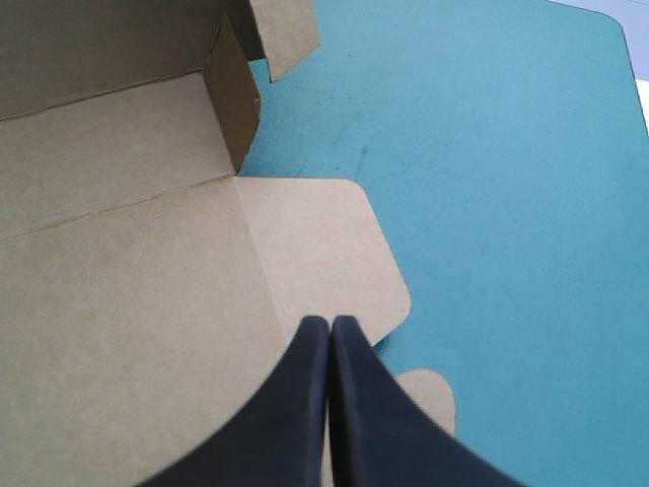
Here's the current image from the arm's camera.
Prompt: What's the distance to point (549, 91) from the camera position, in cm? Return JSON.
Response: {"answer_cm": 59.4}

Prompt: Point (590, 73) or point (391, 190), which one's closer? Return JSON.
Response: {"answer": "point (391, 190)"}

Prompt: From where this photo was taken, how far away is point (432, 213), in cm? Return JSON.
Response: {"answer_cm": 47.0}

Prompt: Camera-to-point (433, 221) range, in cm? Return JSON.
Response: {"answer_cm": 46.5}

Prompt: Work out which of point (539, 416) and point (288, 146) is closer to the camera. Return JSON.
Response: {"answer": "point (539, 416)"}

